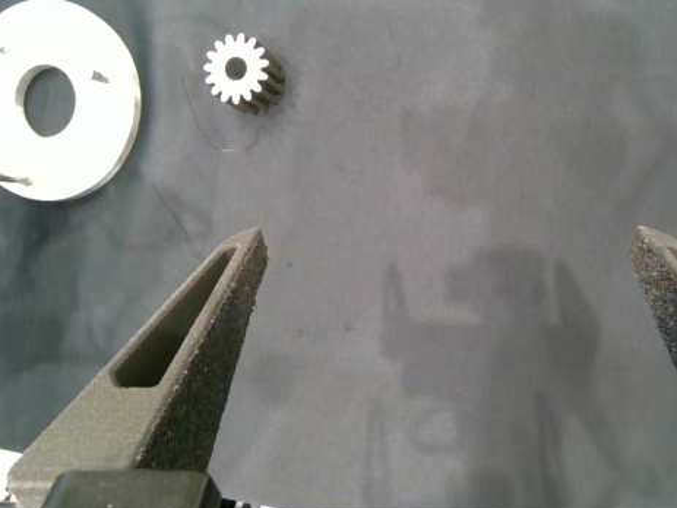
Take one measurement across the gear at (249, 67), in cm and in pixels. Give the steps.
Physical size ≈ 4.0 cm
Edge pixels: (222, 99), (265, 49)
Apparent size = √((265 − 222)² + (99 − 49)²) = 66 px
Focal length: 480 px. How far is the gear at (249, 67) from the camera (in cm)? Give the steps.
Distance = focal length × physical size ÷ apparent size = 480 × 4.0 ÷ 66 = 29.1 cm
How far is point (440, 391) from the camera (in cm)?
29.8
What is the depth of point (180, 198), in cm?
32.4
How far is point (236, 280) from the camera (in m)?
0.105
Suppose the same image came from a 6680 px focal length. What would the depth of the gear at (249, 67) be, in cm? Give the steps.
Distance = focal length × physical size ÷ apparent size = 6680 × 4.0 ÷ 66 = 404.8 cm
